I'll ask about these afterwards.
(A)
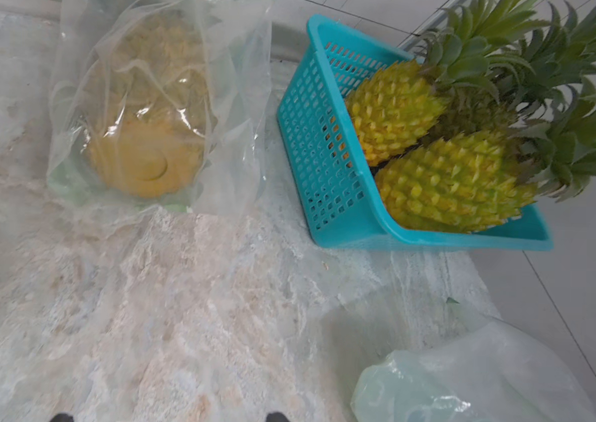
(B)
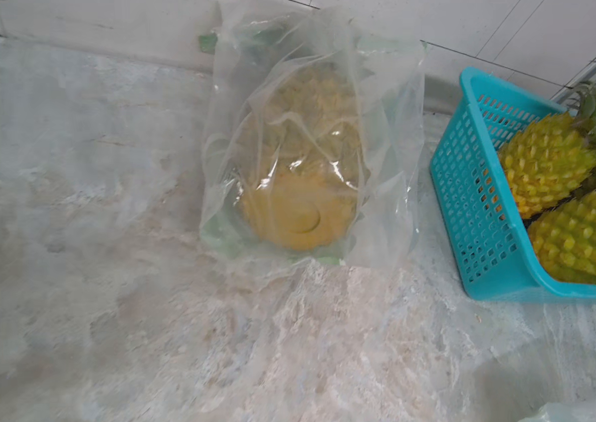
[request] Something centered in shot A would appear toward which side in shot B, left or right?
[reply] right
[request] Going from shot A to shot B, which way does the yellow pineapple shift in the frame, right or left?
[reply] right
